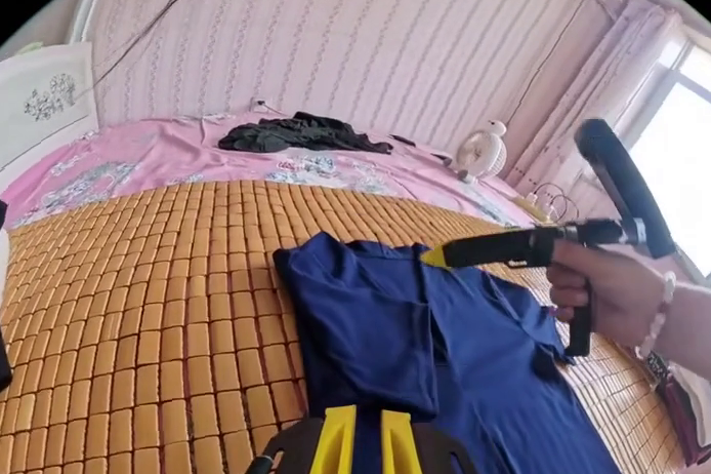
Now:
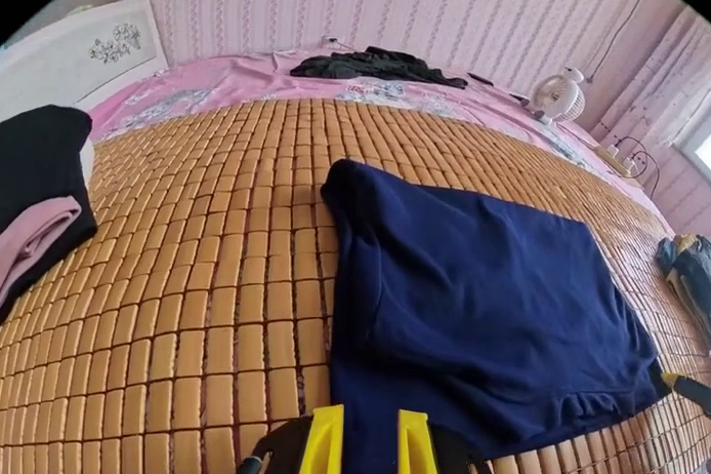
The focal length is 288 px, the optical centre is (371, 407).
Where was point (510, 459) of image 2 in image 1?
out of view
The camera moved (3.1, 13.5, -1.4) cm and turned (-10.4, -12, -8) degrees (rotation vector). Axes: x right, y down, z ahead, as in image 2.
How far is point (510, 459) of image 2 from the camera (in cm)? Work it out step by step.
In image 1: out of view, so can't triangulate
Depth ≈ 27.2 cm
